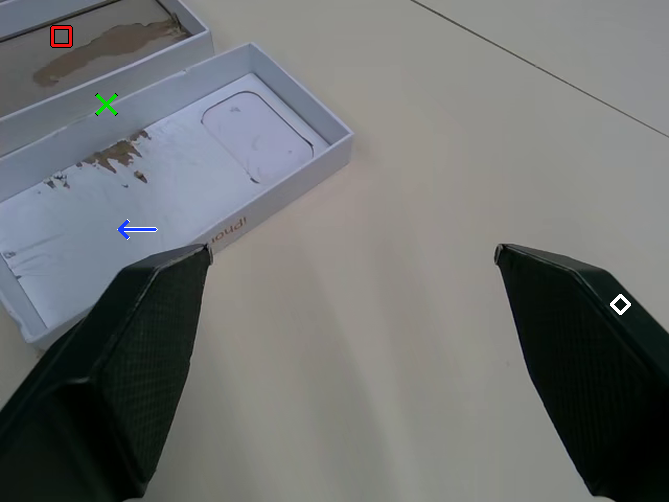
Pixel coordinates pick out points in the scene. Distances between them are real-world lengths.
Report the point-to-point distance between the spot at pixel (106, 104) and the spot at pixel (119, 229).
7.8 cm
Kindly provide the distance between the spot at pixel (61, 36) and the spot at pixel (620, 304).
34.7 cm
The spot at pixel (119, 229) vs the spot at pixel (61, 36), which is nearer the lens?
the spot at pixel (119, 229)
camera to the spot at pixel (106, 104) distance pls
23.9 cm
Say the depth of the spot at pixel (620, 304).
6.4 cm
